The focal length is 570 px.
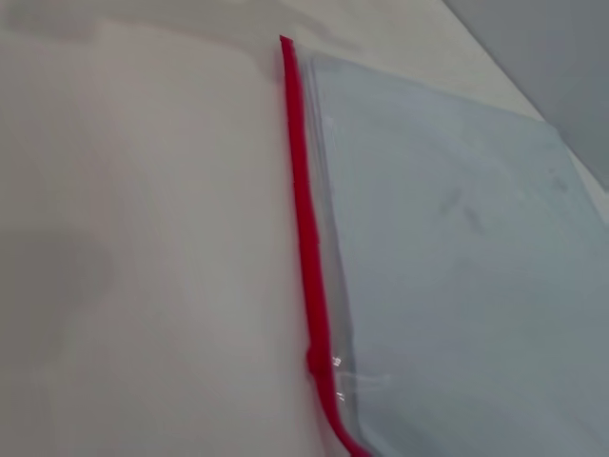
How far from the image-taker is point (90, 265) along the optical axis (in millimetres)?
229

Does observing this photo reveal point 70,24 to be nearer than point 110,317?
No

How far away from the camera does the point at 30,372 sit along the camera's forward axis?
19.9 centimetres

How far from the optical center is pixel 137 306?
0.746 feet

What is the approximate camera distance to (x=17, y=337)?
0.20 meters

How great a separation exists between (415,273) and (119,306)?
0.15 m

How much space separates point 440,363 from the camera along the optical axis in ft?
0.92

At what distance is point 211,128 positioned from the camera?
0.982ft

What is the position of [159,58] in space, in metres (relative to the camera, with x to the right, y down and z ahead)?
(-0.082, -0.093, 0.314)

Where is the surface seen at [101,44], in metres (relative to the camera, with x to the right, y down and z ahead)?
(-0.108, -0.096, 0.301)

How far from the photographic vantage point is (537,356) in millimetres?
310

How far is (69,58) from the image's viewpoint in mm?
285

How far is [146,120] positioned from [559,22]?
12.93 inches

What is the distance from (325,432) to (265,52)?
22.9cm

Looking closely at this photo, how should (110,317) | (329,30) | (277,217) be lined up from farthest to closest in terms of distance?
1. (329,30)
2. (277,217)
3. (110,317)

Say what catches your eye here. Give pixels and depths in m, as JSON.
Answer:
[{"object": "bag", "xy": [458, 248], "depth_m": 0.330}, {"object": "slider", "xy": [311, 360], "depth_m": 0.248}, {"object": "zipper", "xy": [303, 209], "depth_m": 0.294}]

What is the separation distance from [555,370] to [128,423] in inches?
8.70

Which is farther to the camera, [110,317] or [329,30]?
[329,30]
